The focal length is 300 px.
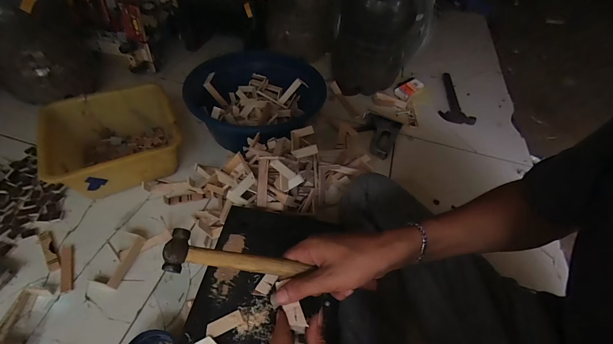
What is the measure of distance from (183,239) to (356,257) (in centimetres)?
18.9

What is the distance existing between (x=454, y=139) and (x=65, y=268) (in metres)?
1.004

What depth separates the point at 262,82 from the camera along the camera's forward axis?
2.888ft

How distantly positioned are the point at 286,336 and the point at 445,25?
1432 millimetres

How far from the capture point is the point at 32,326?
0.486 metres

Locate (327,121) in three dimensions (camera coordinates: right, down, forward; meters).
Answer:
(0.062, -0.149, 0.877)

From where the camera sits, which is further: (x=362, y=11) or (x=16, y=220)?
(x=362, y=11)

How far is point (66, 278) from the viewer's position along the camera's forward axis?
1.763 ft

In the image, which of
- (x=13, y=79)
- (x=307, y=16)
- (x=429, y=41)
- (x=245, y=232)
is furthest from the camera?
(x=429, y=41)

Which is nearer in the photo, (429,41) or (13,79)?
(13,79)

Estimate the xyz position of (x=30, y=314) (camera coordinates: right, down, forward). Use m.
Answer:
(-0.478, 0.246, 0.498)

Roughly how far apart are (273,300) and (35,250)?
54.9 cm

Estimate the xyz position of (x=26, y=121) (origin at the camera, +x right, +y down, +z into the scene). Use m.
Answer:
(-0.736, -0.131, 0.761)

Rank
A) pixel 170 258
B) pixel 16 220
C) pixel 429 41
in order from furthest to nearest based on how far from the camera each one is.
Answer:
pixel 429 41
pixel 16 220
pixel 170 258

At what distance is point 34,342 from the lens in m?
0.471

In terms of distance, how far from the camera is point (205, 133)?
822mm

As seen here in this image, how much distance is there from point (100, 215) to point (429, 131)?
0.895 m

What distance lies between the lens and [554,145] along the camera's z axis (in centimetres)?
113.0

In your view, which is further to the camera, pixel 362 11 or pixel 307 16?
pixel 307 16

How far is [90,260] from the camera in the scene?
1.857 ft

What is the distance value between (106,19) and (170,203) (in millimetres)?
616

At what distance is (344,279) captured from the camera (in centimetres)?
30.9

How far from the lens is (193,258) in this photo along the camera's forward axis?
1.044 ft
